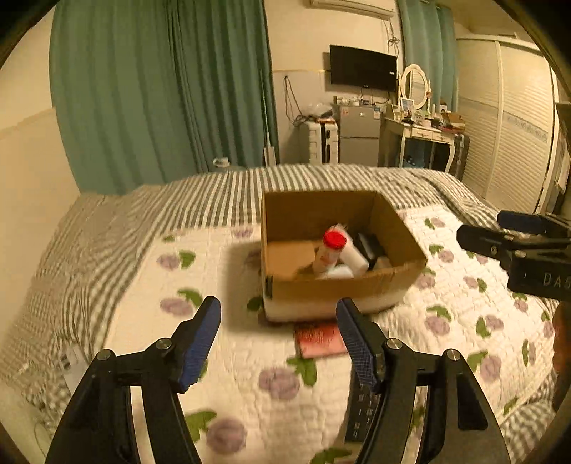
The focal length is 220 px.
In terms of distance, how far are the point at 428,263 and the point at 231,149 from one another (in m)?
2.247

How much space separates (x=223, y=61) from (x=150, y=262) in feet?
7.369

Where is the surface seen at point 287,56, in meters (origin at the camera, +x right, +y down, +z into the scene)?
(0.100, -1.836, 1.559)

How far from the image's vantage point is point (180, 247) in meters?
0.397

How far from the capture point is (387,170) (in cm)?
66.5

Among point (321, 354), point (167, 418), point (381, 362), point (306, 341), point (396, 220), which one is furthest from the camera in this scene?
point (396, 220)

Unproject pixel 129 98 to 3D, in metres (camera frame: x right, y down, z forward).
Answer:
(-0.952, -0.944, 0.937)

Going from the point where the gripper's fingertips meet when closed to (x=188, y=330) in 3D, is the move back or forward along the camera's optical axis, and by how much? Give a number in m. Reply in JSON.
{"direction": "back", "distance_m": 0.047}

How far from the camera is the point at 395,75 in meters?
1.528

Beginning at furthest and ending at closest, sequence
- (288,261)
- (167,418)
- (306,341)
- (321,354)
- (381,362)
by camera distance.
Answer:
1. (288,261)
2. (306,341)
3. (321,354)
4. (381,362)
5. (167,418)

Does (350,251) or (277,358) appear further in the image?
(350,251)

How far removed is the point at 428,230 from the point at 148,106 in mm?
1809

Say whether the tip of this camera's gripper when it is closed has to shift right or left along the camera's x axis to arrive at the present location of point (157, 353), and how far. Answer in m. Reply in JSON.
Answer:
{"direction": "left", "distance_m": 0.045}

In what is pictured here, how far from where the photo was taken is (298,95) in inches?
71.30

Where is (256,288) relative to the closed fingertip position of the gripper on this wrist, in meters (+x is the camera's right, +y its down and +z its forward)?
(-0.033, 0.036, 0.217)

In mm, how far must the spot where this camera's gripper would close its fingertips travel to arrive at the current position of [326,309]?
160

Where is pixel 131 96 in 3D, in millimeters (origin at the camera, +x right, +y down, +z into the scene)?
(-951, -966, 943)

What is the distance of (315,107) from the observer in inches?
64.94

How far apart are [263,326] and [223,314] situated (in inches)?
2.36

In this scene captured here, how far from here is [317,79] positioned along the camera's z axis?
1693 mm

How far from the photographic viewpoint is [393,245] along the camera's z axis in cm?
33.6

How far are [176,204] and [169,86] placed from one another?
1.808 meters

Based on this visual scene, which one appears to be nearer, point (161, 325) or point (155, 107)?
point (161, 325)

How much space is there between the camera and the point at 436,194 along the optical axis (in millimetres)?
536

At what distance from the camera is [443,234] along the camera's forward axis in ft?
1.396

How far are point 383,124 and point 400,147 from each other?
38.1cm

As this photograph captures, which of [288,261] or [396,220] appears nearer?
[396,220]
